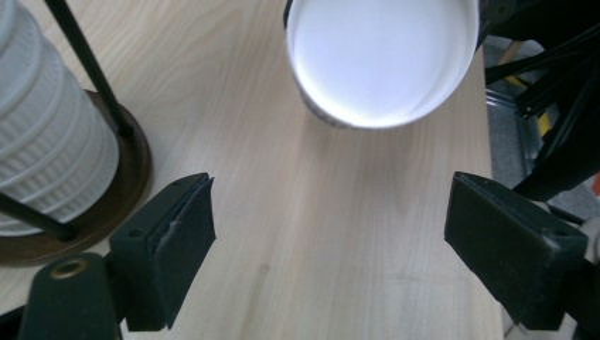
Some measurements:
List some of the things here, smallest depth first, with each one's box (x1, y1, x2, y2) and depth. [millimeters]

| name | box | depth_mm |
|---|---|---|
| white cup | [286, 0, 480, 129] | 101 |
| white ribbed lantern | [0, 0, 119, 237] | 127 |

